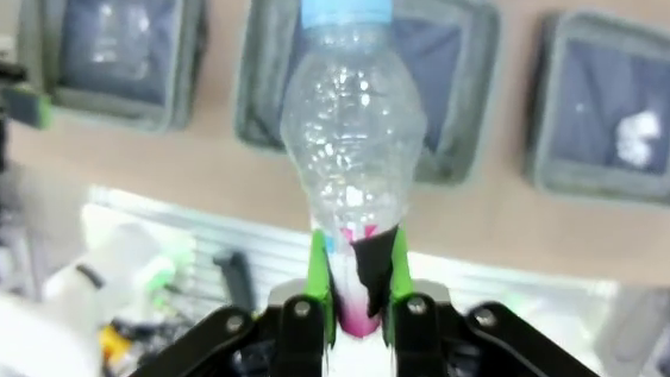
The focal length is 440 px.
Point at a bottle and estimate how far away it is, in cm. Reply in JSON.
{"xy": [355, 120], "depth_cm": 13.0}
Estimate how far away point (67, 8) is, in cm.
58.0
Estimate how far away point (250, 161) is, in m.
0.588
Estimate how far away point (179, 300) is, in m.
0.778
